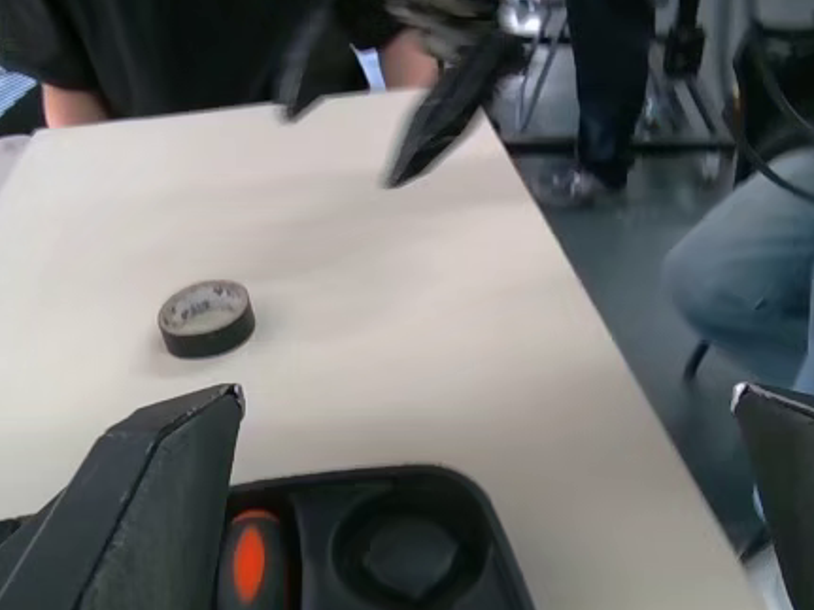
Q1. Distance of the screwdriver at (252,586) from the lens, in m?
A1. 0.258 m

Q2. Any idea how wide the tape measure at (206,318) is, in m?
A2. 0.049 m

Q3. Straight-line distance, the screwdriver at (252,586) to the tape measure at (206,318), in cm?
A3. 18.9 cm

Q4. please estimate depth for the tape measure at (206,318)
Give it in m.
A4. 0.404 m

